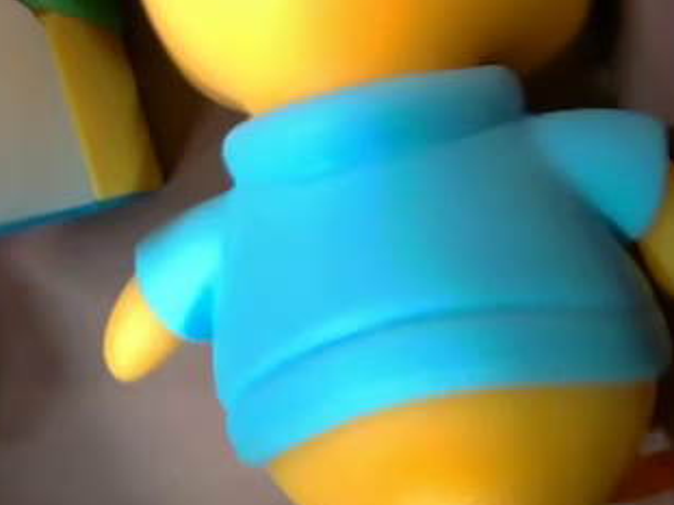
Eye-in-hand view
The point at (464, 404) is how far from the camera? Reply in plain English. Along the camera's viewing axis, the point at (464, 404) is 6.5 centimeters out.
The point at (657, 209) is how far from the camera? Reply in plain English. Along the camera's viewing axis, the point at (657, 209) is 7.7 centimeters out.
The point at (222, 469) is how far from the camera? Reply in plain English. Along the camera's viewing axis, the point at (222, 469) is 12.9 centimeters out.
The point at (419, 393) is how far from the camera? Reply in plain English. Along the camera's viewing axis, the point at (419, 393) is 6.6 centimeters out.
